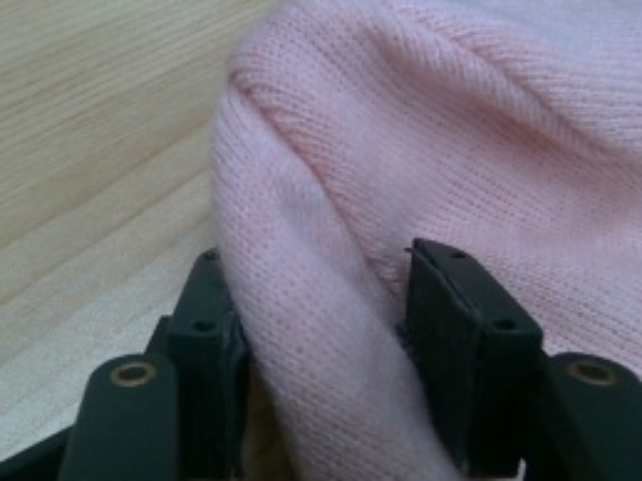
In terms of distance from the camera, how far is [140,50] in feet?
0.457

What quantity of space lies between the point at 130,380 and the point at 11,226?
6.9 centimetres

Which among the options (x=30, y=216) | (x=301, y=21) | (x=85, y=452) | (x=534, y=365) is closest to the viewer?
(x=85, y=452)

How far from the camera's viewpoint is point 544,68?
0.343 ft

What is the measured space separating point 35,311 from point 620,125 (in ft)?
0.445

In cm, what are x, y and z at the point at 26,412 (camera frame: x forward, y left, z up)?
(10.2, 5.9, -3.5)

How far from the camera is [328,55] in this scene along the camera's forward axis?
0.098 meters

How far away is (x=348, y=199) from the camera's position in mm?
99

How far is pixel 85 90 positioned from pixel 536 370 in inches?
4.67

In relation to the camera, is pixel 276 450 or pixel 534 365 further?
pixel 276 450

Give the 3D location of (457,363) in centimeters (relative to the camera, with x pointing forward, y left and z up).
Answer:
(7.9, -2.0, -1.8)

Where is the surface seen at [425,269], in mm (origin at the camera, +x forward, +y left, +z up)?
(92, -17, -5)

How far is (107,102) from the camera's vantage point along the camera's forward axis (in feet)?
0.432

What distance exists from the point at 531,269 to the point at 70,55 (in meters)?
0.122

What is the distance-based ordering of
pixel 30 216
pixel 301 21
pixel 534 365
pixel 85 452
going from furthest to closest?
pixel 30 216 → pixel 301 21 → pixel 534 365 → pixel 85 452

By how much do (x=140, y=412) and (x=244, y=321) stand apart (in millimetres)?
25

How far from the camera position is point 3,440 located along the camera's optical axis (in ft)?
0.326

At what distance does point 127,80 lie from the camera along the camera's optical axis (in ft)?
0.444

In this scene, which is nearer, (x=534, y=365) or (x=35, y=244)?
(x=534, y=365)

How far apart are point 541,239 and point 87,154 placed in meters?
0.106

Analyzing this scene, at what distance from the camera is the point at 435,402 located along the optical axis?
0.086 m

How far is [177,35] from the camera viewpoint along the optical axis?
5.64 inches
